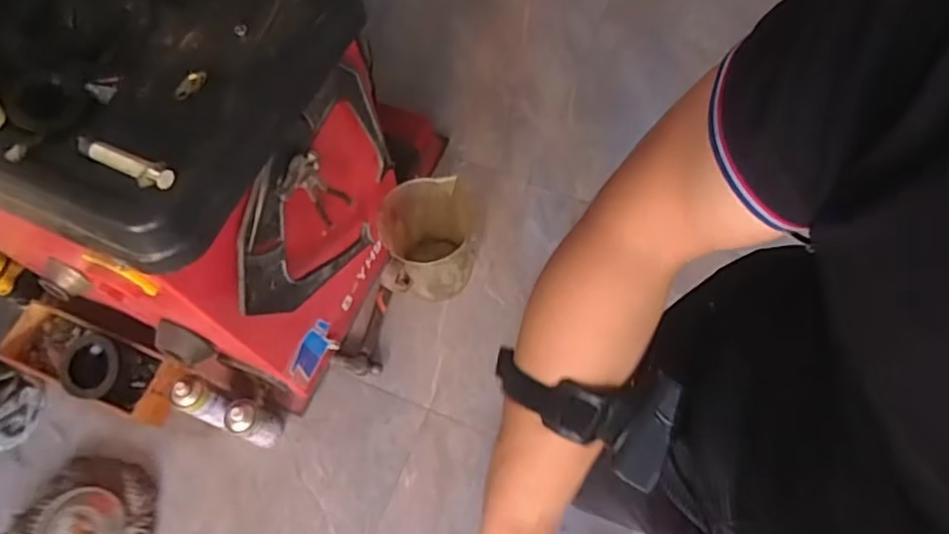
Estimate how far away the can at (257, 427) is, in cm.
124.1
